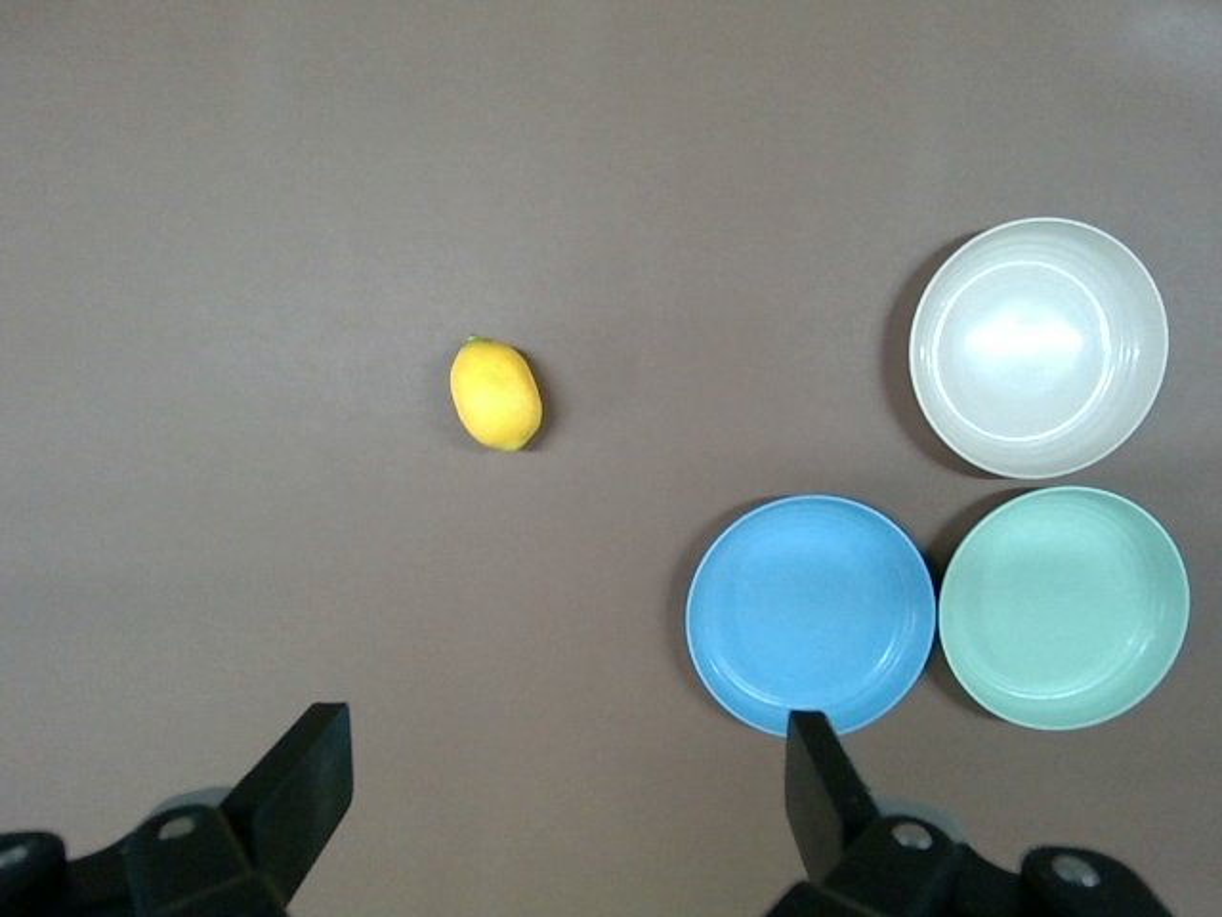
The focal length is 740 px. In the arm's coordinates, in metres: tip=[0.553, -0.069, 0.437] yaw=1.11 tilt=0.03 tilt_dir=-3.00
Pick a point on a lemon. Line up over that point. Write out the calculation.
Lemon: pixel (493, 390)
Where the gripper would land: (613, 507)
Offset right in the picture ≈ -0.082 m
Offset up in the picture ≈ 0.094 m
Picture right, in the arm's axes = (cos(yaw), sin(yaw)) = (cos(1.11), sin(1.11)) = (0.445, 0.896)
Picture up, in the arm's axes = (-sin(yaw), cos(yaw)) = (-0.896, 0.445)
Move = offset right × picture right + offset up × picture up = -0.082 × (0.445, 0.896) + 0.094 × (-0.896, 0.445) = (-0.121, -0.032) m
Goal = tip + move = (0.553, -0.069) + (-0.121, -0.032) = (0.432, -0.101) m
Length of the move = √((-0.121)² + (-0.032)²) = 0.125 m
Already lined up (within 0.02 m)? 0.125 ≥ 0.02, so no
